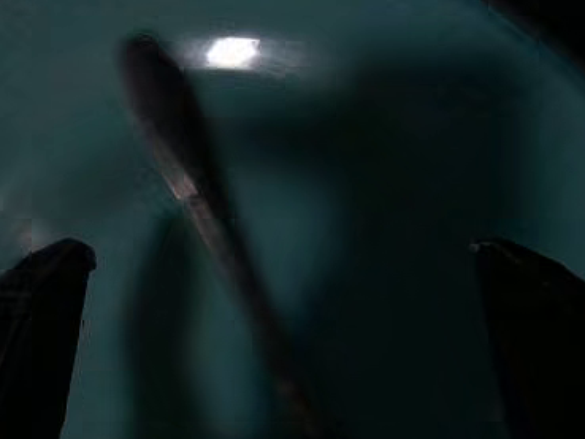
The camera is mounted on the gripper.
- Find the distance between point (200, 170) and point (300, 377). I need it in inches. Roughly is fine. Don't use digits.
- two inches
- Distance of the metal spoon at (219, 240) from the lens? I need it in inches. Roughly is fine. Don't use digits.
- six inches
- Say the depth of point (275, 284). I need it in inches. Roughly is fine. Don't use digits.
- six inches
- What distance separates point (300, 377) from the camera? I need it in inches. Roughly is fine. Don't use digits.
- five inches
